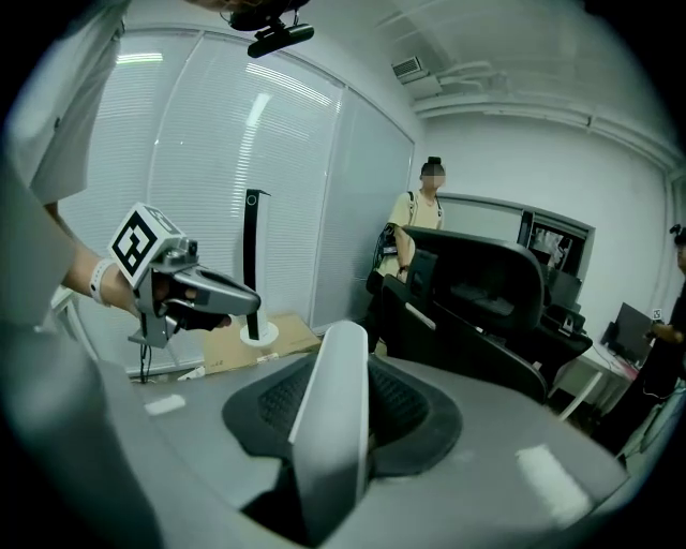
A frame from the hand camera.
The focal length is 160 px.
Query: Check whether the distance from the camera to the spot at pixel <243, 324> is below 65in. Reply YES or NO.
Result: YES
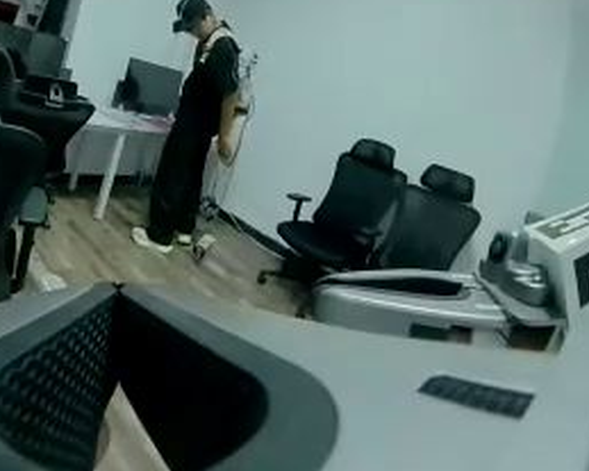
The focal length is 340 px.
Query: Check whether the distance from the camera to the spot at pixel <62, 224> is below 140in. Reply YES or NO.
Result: YES
